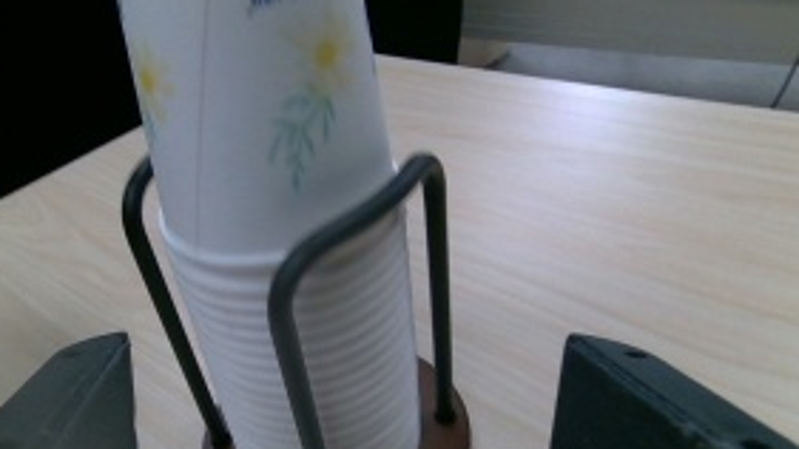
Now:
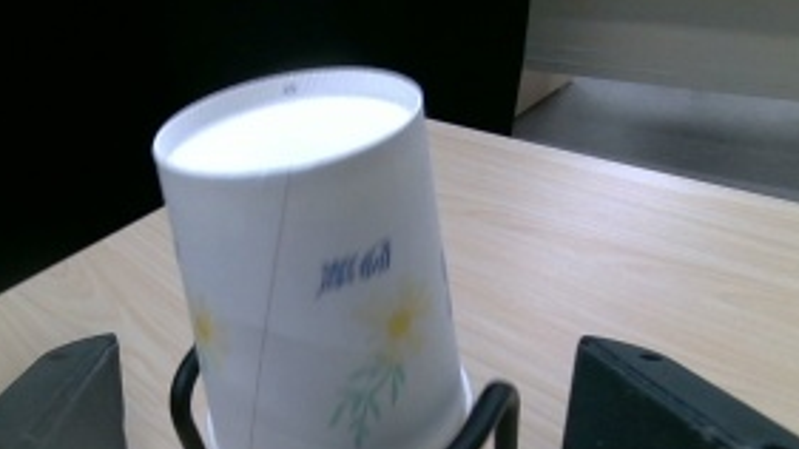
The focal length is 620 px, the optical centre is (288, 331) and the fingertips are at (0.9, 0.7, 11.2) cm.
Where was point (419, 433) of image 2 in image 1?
[350, 180]
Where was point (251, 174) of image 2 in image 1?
out of view
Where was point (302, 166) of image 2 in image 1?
out of view
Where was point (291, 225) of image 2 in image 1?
out of view
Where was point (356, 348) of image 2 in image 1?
[287, 72]
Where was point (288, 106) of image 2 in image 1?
out of view
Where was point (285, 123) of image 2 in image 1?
out of view
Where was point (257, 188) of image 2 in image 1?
out of view
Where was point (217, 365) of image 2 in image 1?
[162, 113]
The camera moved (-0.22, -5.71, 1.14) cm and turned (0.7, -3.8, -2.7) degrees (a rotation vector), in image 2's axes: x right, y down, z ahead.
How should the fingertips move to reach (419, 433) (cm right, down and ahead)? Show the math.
Same point in image 1: (350, 180)
Lens distortion: small
Without the rotation = (350, 180) rotated by (-0.7, 3.8, 2.7) degrees = (399, 191)
Parallax in y = 191 − 433 = -242 px
Pixels from centre = 191 − 331 = -140 px
Depth = (focal length × move down − pixels from centre × move ahead) / parallax = (620 × (-5.71) − (-140) × 1.14) / (-242) = (-3540.2 − (-159.6)) / (-242) = -3380.6 / (-242) = 14.0 cm
Right of the camera = (x − centre x) × depth / focal length = (419 − 288) × 14.0 / 620 = 3.0 cm
Down from the camera = (y − centre y) × depth / focal length = (433 − 331) × 14.0 / 620 = 2.3 cm
Offset = (right, down, depth) − fingertips = (3.0, 2.3, 14.0) − (0.9, 0.7, 11.2) = (2.1, 1.6, 2.8) cm
Is that point where the fingertips would close? no
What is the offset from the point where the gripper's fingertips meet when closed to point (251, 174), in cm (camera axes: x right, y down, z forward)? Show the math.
Same point in image 1: out of view, so can't triangulate
Depth ≈ 10.4 cm
Right of the camera = (x − centre x) × depth / focal length = (251 − 288) × 10.4 / 620 = -0.6 cm
Down from the camera = (y − centre y) × depth / focal length = (174 − 331) × 10.4 / 620 = -2.6 cm
Offset = (right, down, depth) − fingertips = (-0.6, -2.6, 10.4) − (0.9, 0.7, 11.2) = (-1.5, -3.3, -0.8) cm
Is that point where the fingertips would close? no
